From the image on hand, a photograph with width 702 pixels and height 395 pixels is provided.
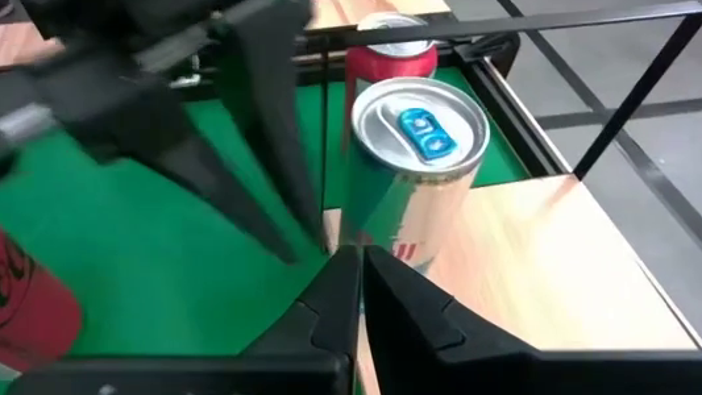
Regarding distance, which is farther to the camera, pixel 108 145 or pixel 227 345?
pixel 227 345

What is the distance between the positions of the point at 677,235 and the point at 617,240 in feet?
4.56

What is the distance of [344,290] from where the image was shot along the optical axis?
0.260 ft

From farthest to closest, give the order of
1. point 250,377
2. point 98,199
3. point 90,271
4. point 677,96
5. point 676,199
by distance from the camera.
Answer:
point 677,96 → point 676,199 → point 98,199 → point 90,271 → point 250,377

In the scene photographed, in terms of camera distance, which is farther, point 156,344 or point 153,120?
point 156,344

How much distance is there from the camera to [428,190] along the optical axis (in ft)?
0.52

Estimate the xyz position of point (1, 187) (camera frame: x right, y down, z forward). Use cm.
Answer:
(-29.8, -0.8, 34.5)

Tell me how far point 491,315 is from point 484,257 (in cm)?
3.9

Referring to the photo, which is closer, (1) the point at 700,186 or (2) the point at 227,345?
(2) the point at 227,345

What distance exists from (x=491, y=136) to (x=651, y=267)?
1201 millimetres

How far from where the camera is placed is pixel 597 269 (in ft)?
0.94

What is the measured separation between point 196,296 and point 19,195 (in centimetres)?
18.9

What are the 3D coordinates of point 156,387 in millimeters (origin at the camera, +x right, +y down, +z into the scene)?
(-16, 15, 34)

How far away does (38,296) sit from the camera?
23.2 cm

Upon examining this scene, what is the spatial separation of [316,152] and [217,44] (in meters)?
0.25

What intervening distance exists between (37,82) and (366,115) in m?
0.11

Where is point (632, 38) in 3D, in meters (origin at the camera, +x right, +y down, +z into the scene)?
(1.338, -0.755, 2.098)

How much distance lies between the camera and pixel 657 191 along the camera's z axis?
4.943 ft

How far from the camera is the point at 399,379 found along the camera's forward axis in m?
0.08

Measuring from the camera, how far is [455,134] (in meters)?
0.16

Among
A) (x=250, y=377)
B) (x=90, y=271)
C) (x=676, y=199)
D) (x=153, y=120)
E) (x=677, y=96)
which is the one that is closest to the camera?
(x=250, y=377)

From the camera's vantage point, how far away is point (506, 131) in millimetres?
424

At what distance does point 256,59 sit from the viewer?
0.419 ft
